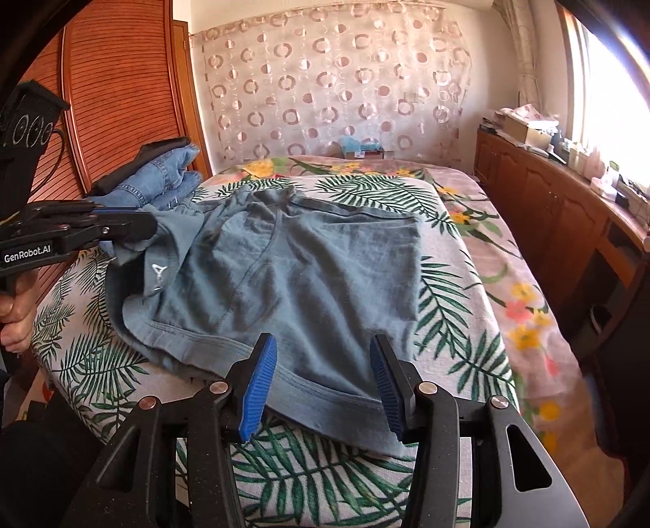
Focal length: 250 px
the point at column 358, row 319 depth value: 177 millimetres
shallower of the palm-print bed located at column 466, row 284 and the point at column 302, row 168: the palm-print bed located at column 466, row 284
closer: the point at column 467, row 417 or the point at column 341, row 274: the point at column 467, row 417
